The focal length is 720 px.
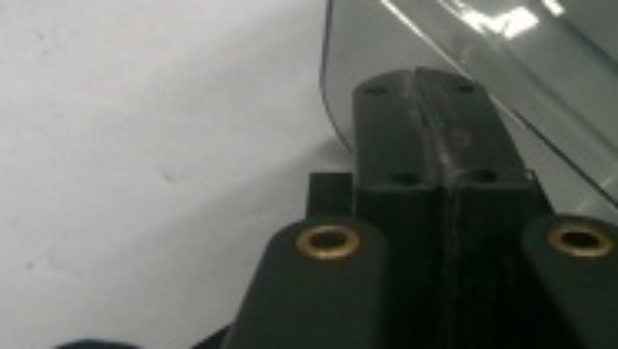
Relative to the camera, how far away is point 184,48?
5.89 inches

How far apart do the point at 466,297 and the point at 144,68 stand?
0.293ft

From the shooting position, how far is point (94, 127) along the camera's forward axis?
13.9 centimetres

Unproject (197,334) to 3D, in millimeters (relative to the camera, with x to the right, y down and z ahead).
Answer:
(-18, 26, 121)

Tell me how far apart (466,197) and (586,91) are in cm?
7.9

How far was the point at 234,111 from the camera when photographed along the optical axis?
0.143 m

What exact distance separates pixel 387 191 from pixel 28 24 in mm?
98

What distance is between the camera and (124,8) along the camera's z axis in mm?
153

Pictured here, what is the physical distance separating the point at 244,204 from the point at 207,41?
0.125 ft

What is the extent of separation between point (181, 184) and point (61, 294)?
28 millimetres

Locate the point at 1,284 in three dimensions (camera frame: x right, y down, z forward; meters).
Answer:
(-0.050, 0.018, 0.123)

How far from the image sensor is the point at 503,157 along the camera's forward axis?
0.086 m

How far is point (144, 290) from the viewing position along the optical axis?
124 mm

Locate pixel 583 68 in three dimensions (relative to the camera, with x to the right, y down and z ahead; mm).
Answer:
(59, -23, 149)

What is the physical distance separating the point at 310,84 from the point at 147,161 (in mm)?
36

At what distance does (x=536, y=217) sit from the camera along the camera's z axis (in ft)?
0.268

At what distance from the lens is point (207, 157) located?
5.41 inches

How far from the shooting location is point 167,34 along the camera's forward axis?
0.151m
